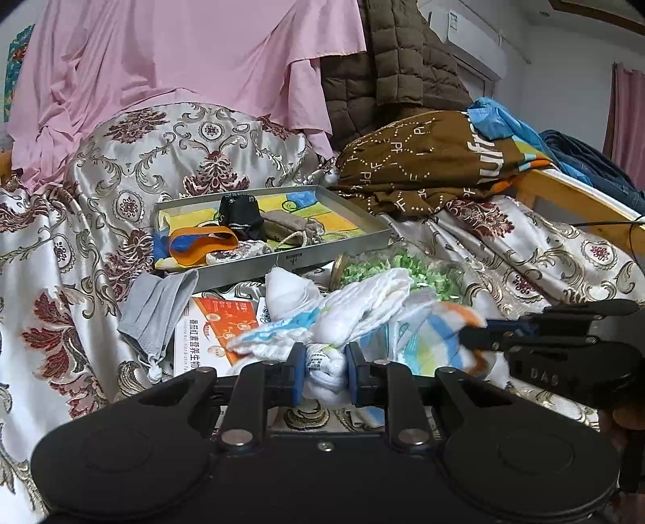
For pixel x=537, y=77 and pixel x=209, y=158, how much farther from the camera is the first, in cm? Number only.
127.2
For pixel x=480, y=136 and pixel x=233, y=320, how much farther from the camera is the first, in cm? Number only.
32.4
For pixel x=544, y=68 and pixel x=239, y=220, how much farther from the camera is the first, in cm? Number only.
134.0
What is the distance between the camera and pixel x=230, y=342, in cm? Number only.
22.2
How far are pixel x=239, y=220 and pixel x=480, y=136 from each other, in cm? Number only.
56.9
